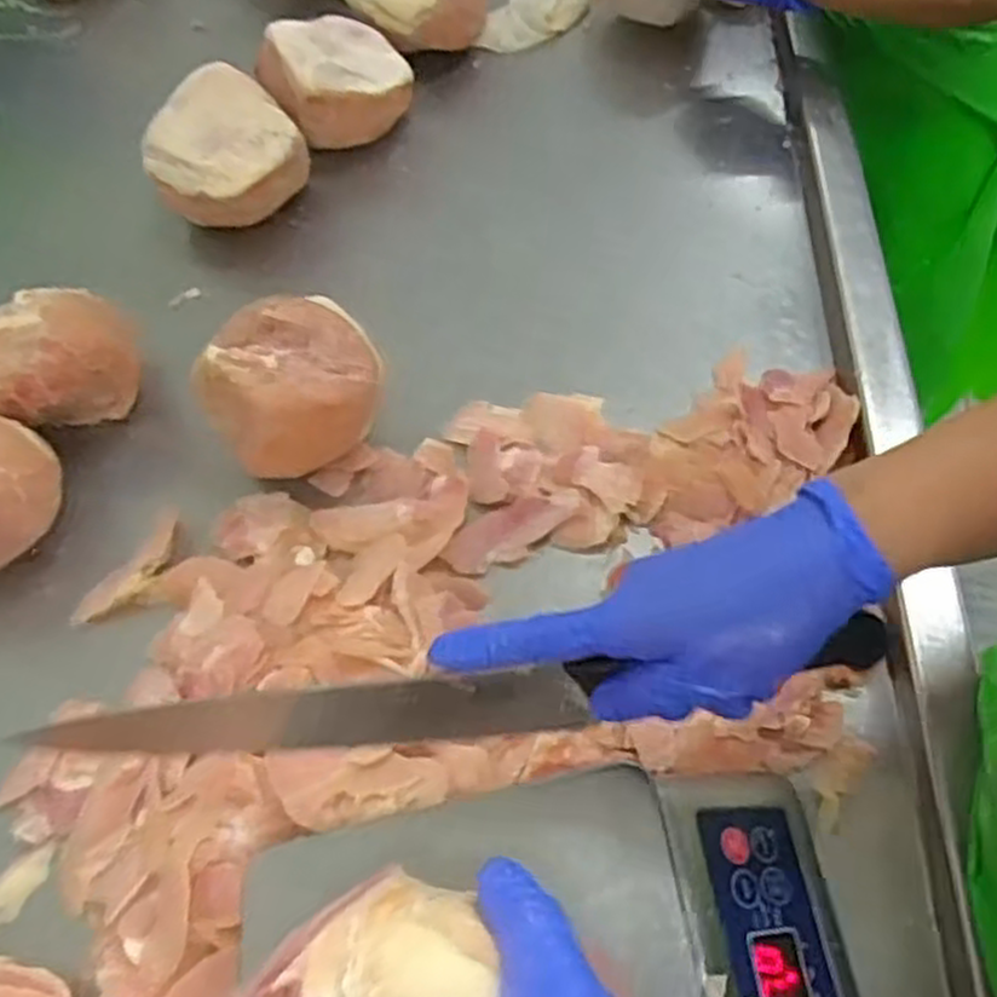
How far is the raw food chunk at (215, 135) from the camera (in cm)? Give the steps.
Edge pixels: (171, 93), (279, 211)
Actual span across the view ≈ 13.6 cm
Span in the image = √((279 - 171)² + (211 - 93)²) = 160 px
Focal length ≈ 910 px
Distance from the camera = focal length · actual span / span in the image = 910 · 13.6 / 160 = 77.3 cm
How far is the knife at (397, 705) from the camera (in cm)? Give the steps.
Edge pixels: (48, 750), (890, 644)
Actual span across the view ≈ 36.6 cm
Span in the image = √((890 - 48)² + (750 - 644)²) = 849 px
Distance from the camera = focal length · actual span / span in the image = 910 · 36.6 / 849 = 39.2 cm
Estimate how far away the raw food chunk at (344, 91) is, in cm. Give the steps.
Edge pixels: (256, 74), (414, 74)
Actual span across the view ≈ 14.6 cm
Span in the image = 414 - 256 = 158 px
Distance from the camera = focal length · actual span / span in the image = 910 · 14.6 / 158 = 84.1 cm
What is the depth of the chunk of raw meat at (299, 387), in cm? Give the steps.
Edge pixels: (191, 378), (384, 378)
Actual span across the view ≈ 13.2 cm
Span in the image = 384 - 191 = 193 px
Distance from the camera = focal length · actual span / span in the image = 910 · 13.2 / 193 = 62.2 cm
